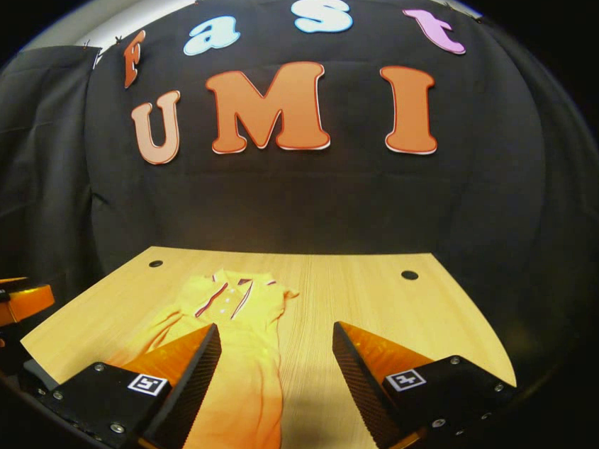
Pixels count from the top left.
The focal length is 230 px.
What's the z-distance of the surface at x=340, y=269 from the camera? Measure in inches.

26.1 in, roughly.

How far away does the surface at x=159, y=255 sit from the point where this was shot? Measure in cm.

Somewhere near 77.1 cm.

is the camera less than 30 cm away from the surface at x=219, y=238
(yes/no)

No

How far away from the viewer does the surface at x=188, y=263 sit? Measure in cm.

Roughly 71.4 cm.

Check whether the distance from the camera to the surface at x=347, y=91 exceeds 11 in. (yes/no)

Yes

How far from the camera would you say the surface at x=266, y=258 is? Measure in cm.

Somewhere near 75.3 cm.

